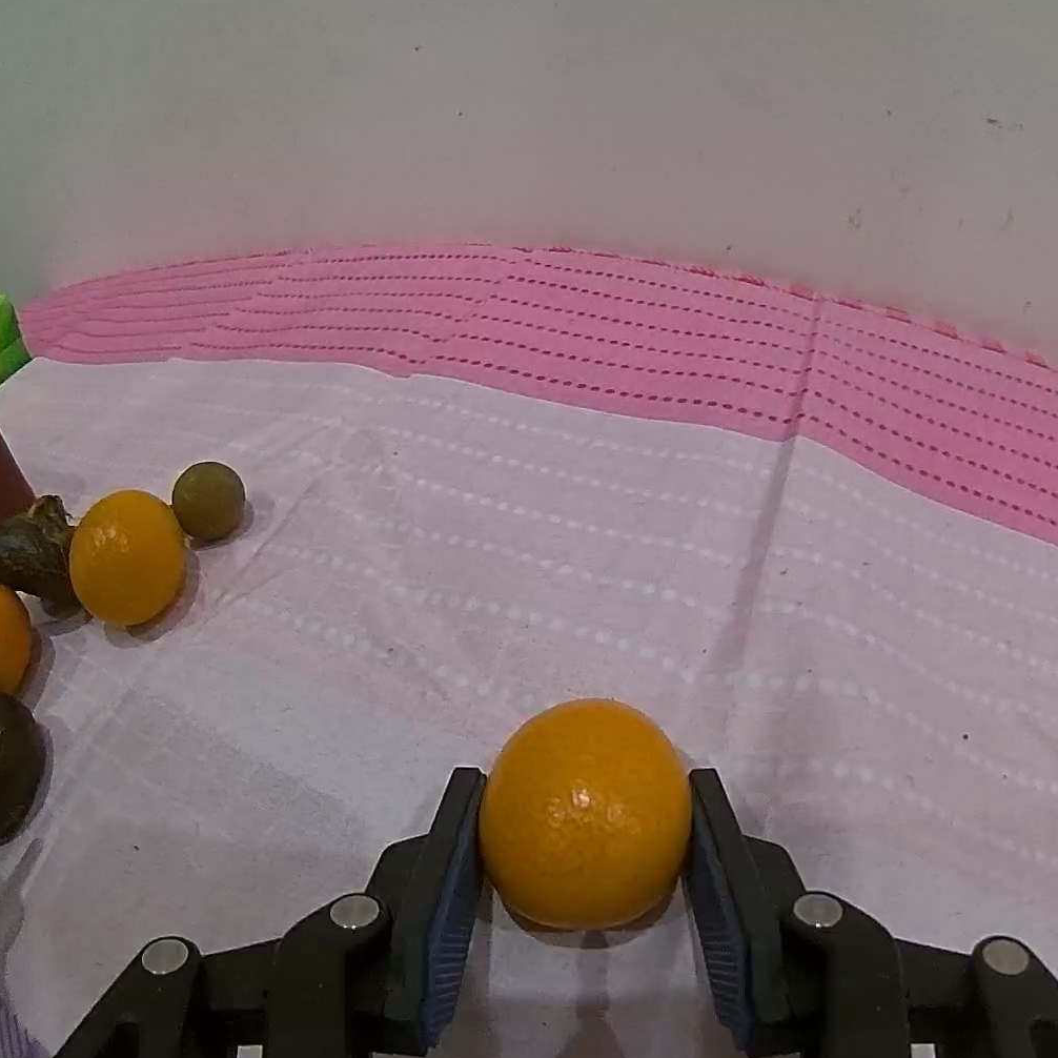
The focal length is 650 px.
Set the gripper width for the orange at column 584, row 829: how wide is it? roughly 0.034 meters
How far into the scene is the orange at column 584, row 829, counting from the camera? roughly 0.094 meters
